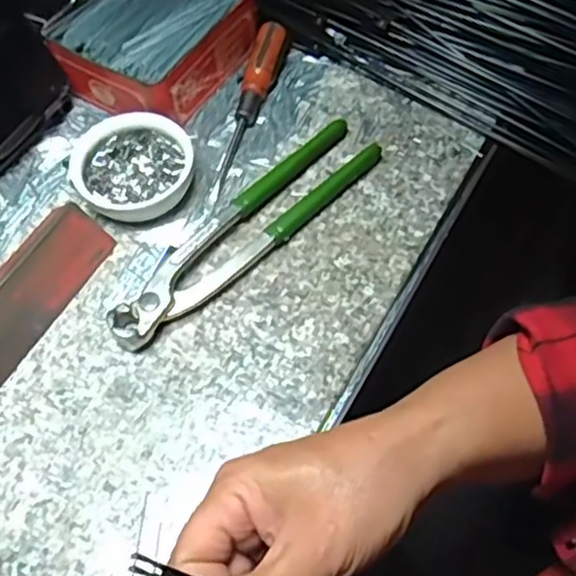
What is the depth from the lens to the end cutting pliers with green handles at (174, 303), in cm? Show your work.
Opposite edges: (124, 349), (371, 144)
Actual span parallel to the image plane ≈ 19.0 cm
Span in the image = √((371 − 124)² + (349 − 144)²) = 321 px
Focal length ≈ 700 px
Depth = focal length × actual span ÷ span in the image = 700 × 19.0 ÷ 321 = 41.4 cm
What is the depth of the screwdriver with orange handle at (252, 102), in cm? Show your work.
Opposite edges: (275, 21), (214, 205)
Actual span parallel to the image plane ≈ 12.9 cm
Span in the image = √((275 − 214)² + (205 − 21)²) = 194 px
Depth = focal length × actual span ÷ span in the image = 700 × 12.9 ÷ 194 = 46.5 cm
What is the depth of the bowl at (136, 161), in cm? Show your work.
Opposite edges: (68, 167), (193, 167)
Actual span parallel to the image plane ≈ 7.8 cm
Span in the image = 193 − 68 = 125 px
Depth = focal length × actual span ÷ span in the image = 700 × 7.8 ÷ 125 = 43.7 cm
